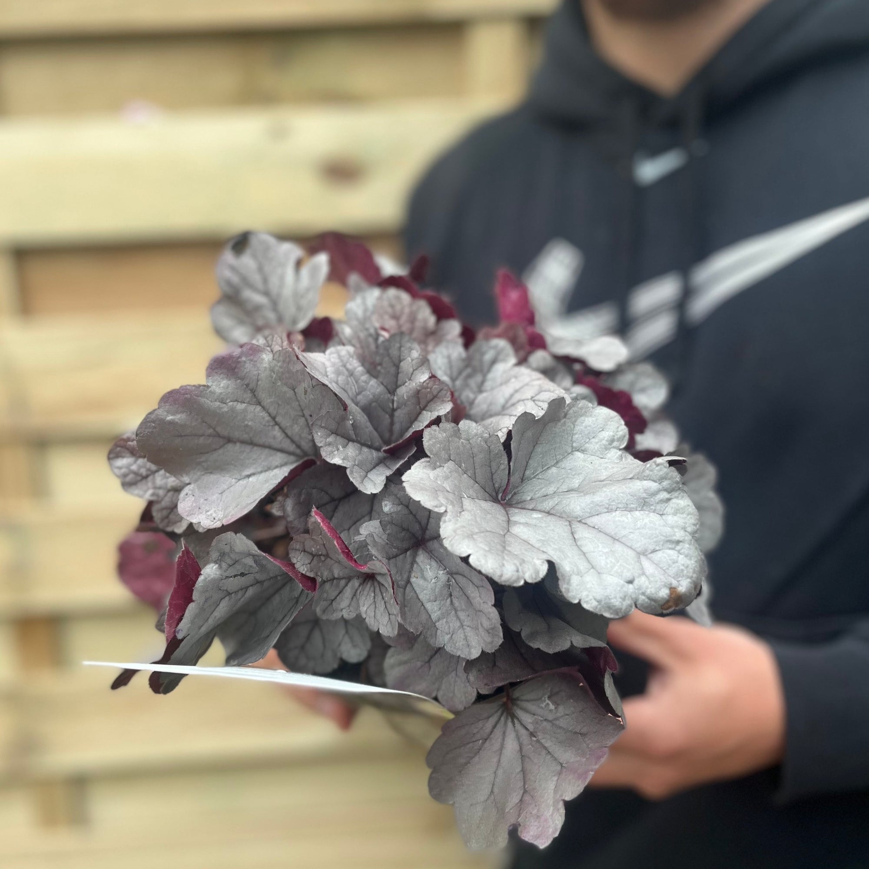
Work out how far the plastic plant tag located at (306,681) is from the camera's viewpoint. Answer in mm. 432
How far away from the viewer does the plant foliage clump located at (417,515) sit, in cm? 45.1
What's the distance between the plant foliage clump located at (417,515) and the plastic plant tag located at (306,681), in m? 0.079
